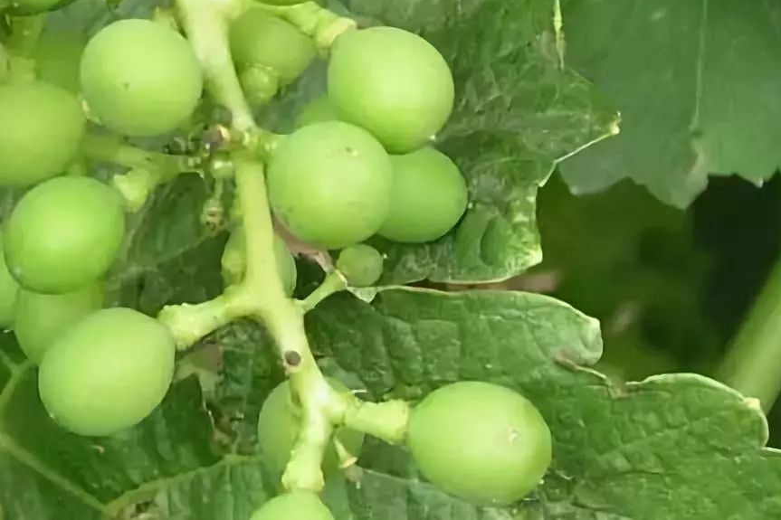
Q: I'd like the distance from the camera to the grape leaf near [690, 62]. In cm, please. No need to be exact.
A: 31
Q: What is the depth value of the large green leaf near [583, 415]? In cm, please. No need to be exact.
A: 23
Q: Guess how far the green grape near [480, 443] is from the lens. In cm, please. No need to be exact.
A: 21
